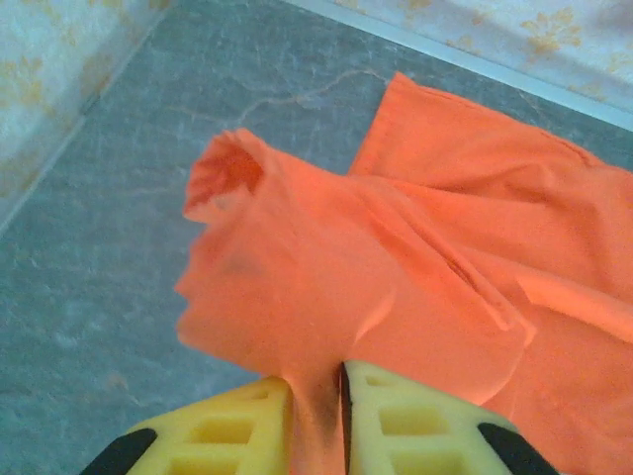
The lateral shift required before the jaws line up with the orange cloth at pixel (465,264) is 4.8 inches to the right.
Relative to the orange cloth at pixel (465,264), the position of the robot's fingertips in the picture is lower.
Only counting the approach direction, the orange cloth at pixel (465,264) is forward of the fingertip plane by 8.3 inches.
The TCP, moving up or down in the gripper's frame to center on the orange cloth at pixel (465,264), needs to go 3.4 inches down.
